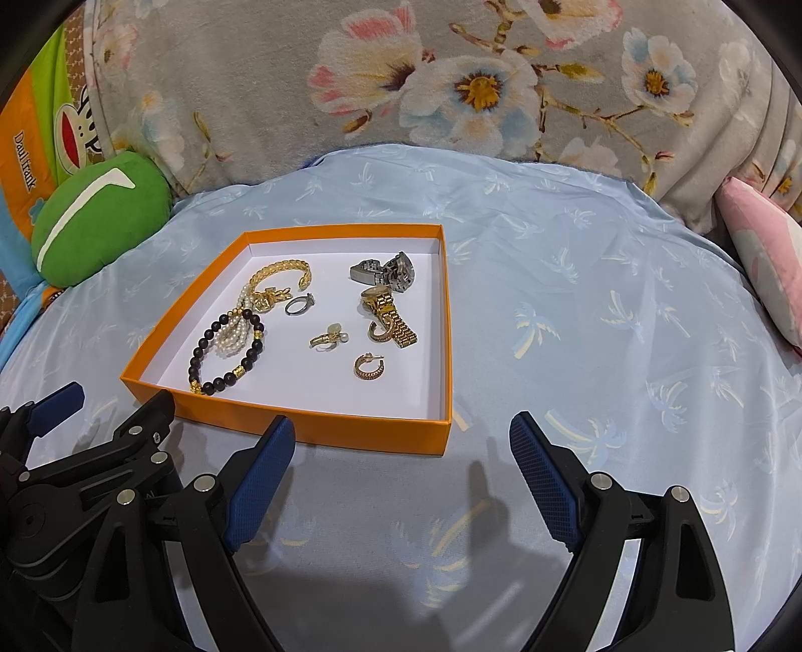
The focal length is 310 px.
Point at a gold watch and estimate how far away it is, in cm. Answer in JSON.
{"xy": [388, 314], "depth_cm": 21.5}
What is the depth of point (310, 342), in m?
0.202
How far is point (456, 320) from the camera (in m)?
0.219
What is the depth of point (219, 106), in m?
0.349
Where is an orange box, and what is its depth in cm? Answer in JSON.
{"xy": [321, 431], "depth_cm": 13.5}
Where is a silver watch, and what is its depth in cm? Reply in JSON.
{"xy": [385, 274], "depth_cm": 25.0}
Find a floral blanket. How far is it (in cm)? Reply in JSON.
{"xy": [451, 85], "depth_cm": 34.0}
